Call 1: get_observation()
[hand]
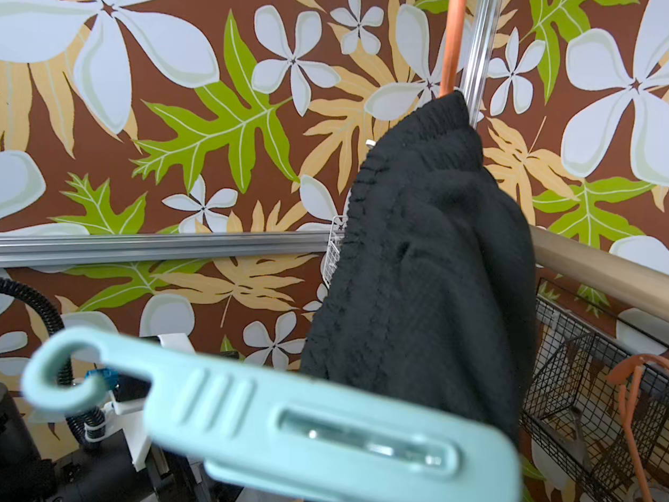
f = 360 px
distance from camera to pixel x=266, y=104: 0.58 m
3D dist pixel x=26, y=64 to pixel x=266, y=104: 0.27 m
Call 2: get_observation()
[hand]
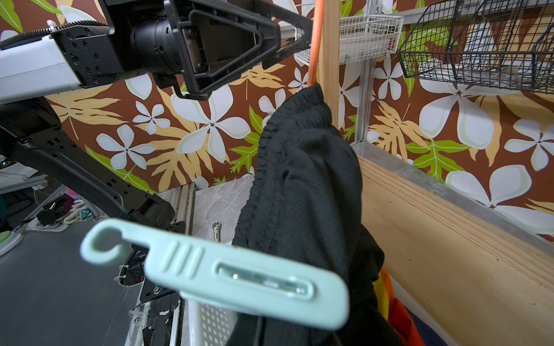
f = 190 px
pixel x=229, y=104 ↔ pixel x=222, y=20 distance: 0.54 m
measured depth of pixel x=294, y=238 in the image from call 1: 0.67 m
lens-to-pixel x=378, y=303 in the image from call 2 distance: 0.14 m
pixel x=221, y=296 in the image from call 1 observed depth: 0.68 m
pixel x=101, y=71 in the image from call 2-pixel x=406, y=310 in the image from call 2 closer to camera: pixel x=406, y=310 in the image from call 2
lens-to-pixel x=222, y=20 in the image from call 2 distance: 0.14 m
